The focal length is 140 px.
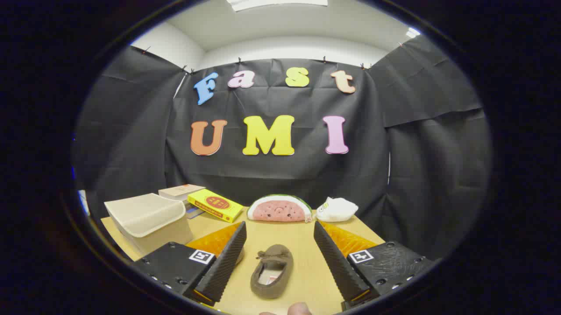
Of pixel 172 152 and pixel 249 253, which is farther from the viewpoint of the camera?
pixel 172 152

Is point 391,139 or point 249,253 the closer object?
point 249,253

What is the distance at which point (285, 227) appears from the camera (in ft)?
1.783

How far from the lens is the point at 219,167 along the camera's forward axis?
0.937 metres

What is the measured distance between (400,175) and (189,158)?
61.44 inches

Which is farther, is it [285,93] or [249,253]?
[285,93]

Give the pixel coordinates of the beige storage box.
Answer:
(149,221)

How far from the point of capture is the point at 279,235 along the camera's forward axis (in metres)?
0.471

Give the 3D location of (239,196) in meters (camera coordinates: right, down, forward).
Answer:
(-0.318, 0.291, 0.919)

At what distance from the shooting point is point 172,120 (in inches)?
35.75

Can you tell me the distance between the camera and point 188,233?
12.90 inches

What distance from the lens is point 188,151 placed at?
3.115ft

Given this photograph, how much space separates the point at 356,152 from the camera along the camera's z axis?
2.930 ft

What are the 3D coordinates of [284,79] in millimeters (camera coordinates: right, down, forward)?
(-1, -728, 947)

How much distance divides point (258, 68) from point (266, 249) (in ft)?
4.583

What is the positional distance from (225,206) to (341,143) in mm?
827

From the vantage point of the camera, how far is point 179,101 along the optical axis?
92.3 cm

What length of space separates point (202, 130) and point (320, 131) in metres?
0.899

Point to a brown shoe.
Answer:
(271, 271)
